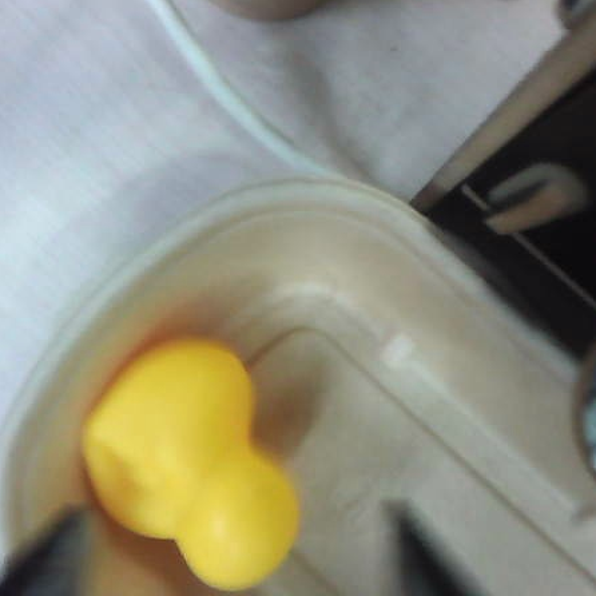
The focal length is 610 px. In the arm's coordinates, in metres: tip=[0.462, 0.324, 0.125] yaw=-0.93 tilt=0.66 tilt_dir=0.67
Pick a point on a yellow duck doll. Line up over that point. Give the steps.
Yellow duck doll: at (189, 456)
Where the gripper would land: (266, 462)
Offset right in the image ≈ -0.016 m
Offset up in the image ≈ 0.002 m
Image right, in the arm's axes = (cos(yaw), sin(yaw)) = (cos(-0.93), sin(-0.93)) = (0.598, -0.802)
Image up, in the arm's axes = (-sin(yaw), cos(yaw)) = (0.802, 0.598)
Move = offset right × image right + offset up × image up = -0.016 × (0.598, -0.802) + 0.002 × (0.802, 0.598) = (-0.008, 0.014) m
Goal = tip + move = (0.462, 0.324) + (-0.008, 0.014) = (0.454, 0.338) m
Length of the move = √((-0.008)² + 0.014²) = 0.016 m
Lined up already (within 0.02 m)? 0.016 < 0.02, so yes
